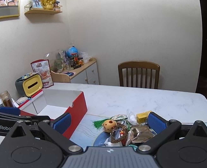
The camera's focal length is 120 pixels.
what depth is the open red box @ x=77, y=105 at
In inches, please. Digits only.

19.3

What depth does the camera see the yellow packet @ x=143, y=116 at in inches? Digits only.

17.4

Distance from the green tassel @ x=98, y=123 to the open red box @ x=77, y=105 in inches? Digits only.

4.5

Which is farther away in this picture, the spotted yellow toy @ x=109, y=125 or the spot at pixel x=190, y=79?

spot at pixel x=190, y=79

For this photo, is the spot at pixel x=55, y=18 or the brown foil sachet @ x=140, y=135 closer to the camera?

brown foil sachet @ x=140, y=135

